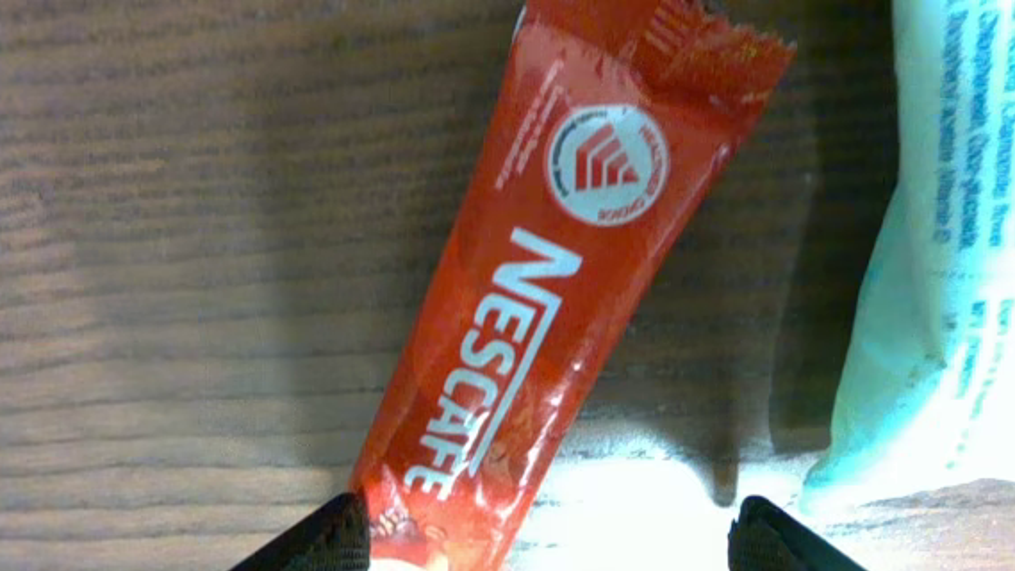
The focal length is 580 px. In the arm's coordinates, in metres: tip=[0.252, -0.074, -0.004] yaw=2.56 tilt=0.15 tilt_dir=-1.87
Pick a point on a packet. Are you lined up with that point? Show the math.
Packet: pixel (990, 264)
Going straight down, the gripper lands at: (542, 496)
Gap right in the image ≈ 0.048 m
Gap up in the image ≈ 0.049 m
Image right, in the arm's axes = (cos(yaw), sin(yaw)) = (cos(2.56), sin(2.56)) = (-0.836, 0.549)
Image up, in the arm's axes = (-sin(yaw), cos(yaw)) = (-0.549, -0.836)
Move = gap right * image right + gap up * image up = 0.048 * (-0.836, 0.549) + 0.049 * (-0.549, -0.836) = (-0.067, -0.015) m
New position = tip + move = (0.252, -0.074) + (-0.067, -0.015) = (0.185, -0.089) m
Distance to move = sqrt((-0.067)^2 + (-0.015)^2) = 0.069 m
Lined up (within 0.02 m)? 0.069 >= 0.02, so no
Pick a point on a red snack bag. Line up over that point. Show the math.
Red snack bag: pixel (641, 81)
Going straight down, the gripper lands at: (542, 496)
Gap right in the image ≈ 0.012 m
Gap up in the image ≈ 0.068 m
Image right, in the arm's axes = (cos(yaw), sin(yaw)) = (cos(2.56), sin(2.56)) = (-0.836, 0.549)
Image up, in the arm's axes = (-sin(yaw), cos(yaw)) = (-0.549, -0.836)
Move = gap right * image right + gap up * image up = 0.012 * (-0.836, 0.549) + 0.068 * (-0.549, -0.836) = (-0.047, -0.050) m
New position = tip + move = (0.252, -0.074) + (-0.047, -0.050) = (0.205, -0.124) m
Distance to move = sqrt((-0.047)^2 + (-0.050)^2) = 0.069 m
Lined up already (within 0.02 m)? 0.069 >= 0.02, so no
